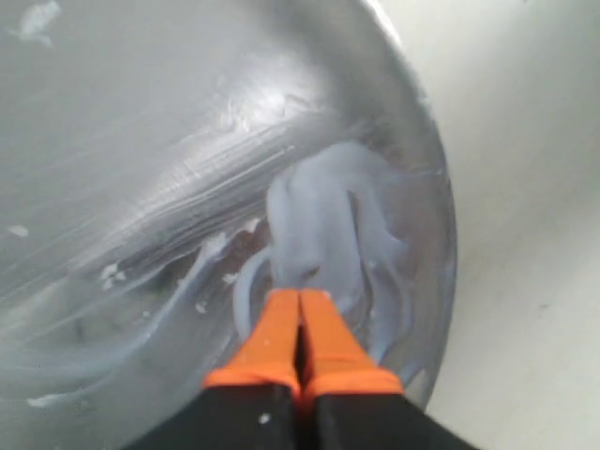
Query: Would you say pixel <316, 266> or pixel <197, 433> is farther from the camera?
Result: pixel <316, 266>
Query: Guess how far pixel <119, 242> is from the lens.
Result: 15.6 centimeters
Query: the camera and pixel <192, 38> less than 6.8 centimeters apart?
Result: no
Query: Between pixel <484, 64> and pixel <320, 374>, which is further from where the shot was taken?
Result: pixel <484, 64>
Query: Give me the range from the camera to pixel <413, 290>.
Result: 16.8 centimeters
